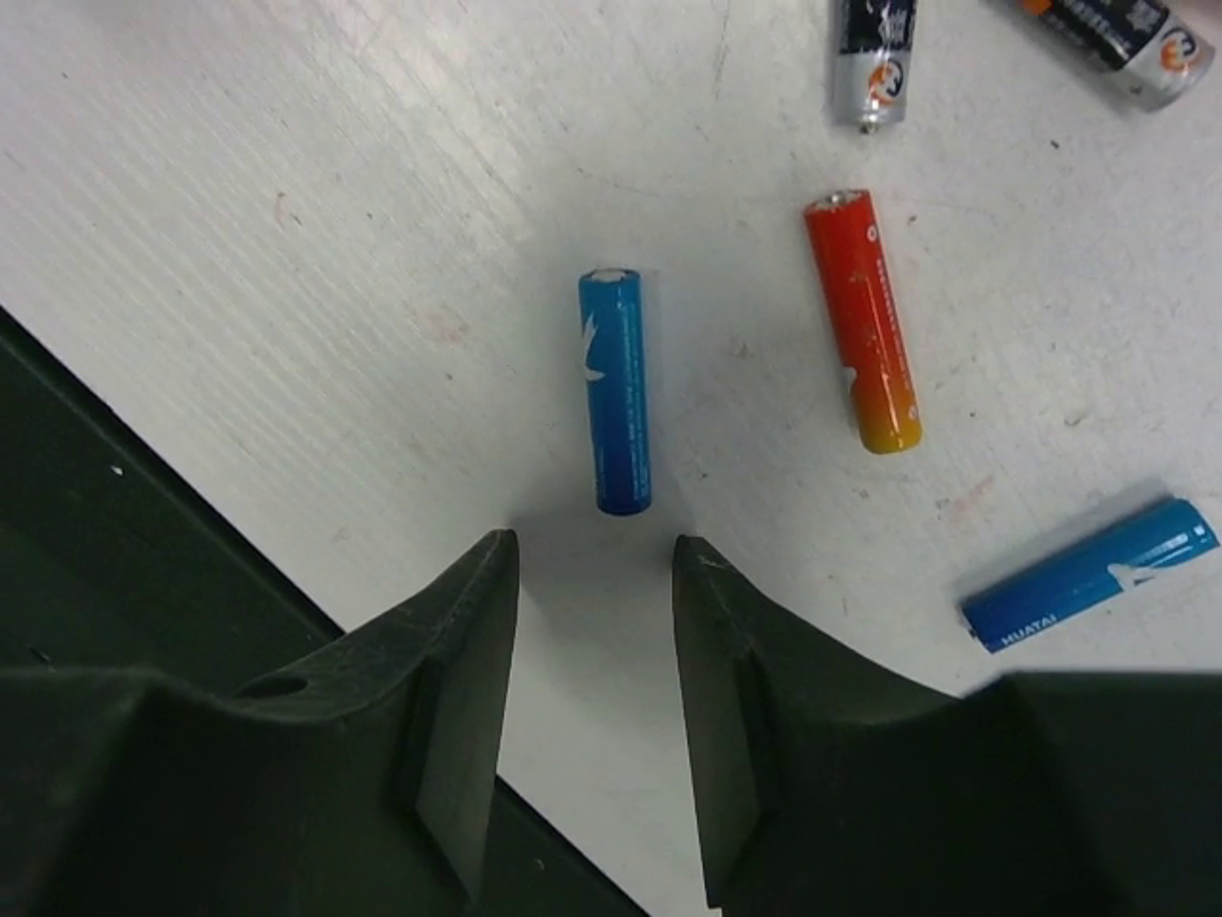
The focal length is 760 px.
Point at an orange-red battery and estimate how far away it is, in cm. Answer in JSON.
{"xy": [842, 224], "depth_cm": 11.3}
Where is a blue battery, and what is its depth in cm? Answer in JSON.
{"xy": [613, 323], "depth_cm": 12.1}
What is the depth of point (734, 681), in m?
0.080
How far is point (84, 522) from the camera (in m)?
0.162
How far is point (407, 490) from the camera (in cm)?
15.1
